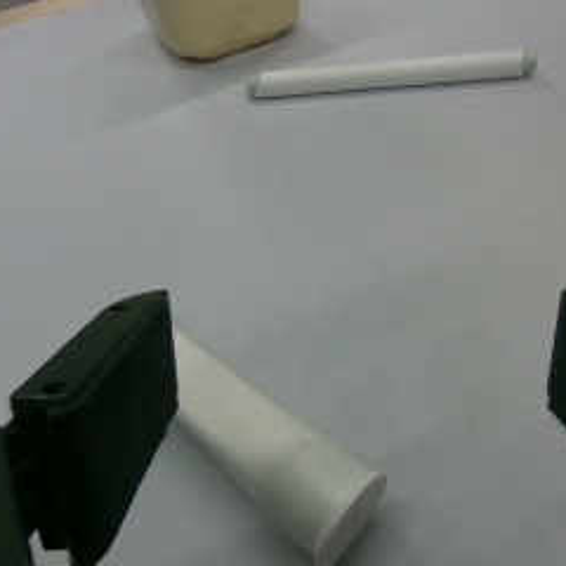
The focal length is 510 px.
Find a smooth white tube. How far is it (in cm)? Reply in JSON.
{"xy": [505, 64], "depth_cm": 25.9}
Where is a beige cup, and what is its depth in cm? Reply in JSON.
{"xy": [208, 29], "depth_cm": 27.9}
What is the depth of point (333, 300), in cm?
18.4
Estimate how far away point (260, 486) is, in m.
0.13
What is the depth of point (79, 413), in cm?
6.4
